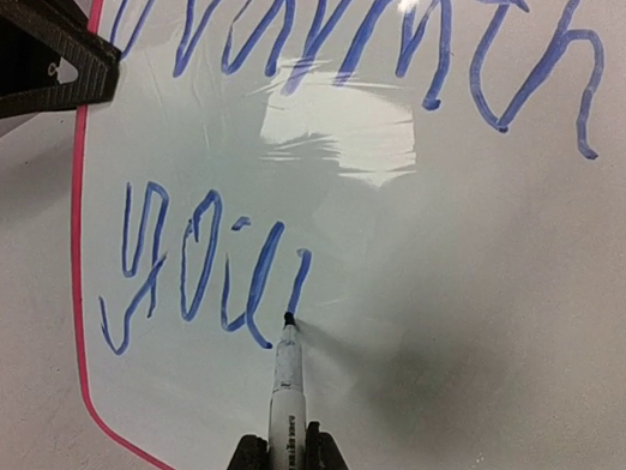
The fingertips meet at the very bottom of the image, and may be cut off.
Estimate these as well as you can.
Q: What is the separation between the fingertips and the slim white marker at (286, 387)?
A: 1.9 cm
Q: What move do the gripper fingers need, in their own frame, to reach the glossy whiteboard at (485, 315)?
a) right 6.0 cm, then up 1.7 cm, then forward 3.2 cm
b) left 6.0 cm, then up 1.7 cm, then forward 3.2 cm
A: a)
